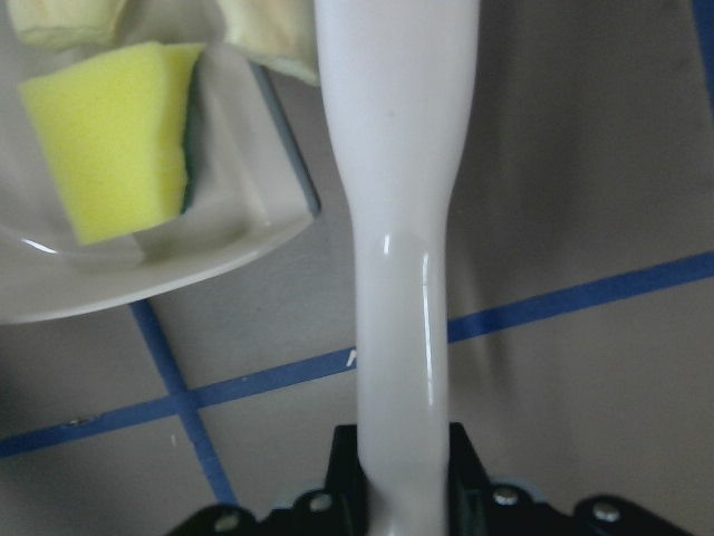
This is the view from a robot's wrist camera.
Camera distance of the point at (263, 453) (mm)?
It's about 238 millimetres away.
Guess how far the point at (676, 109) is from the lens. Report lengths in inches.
It's 7.0 inches away.
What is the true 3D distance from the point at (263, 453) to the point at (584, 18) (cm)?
About 21.7 centimetres.
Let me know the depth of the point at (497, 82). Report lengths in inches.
Maybe 7.2 inches.
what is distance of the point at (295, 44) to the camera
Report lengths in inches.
About 6.7 inches.
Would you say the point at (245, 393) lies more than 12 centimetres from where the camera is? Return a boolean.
True
